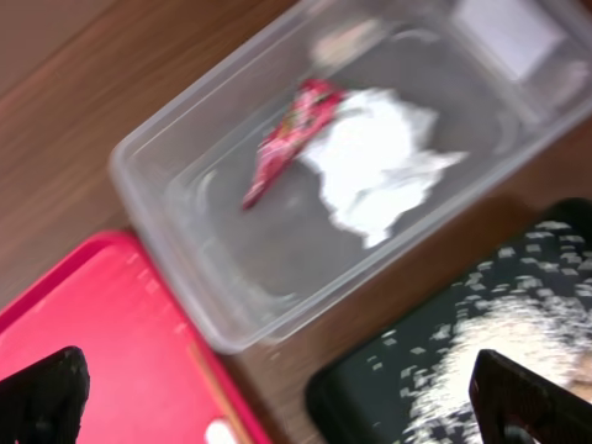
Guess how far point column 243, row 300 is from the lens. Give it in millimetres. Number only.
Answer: 368
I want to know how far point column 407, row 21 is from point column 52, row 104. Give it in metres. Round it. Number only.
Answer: 0.40
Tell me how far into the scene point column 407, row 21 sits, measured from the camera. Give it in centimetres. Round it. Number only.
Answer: 39
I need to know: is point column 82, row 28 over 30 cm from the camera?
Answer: yes
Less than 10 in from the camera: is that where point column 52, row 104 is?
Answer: no
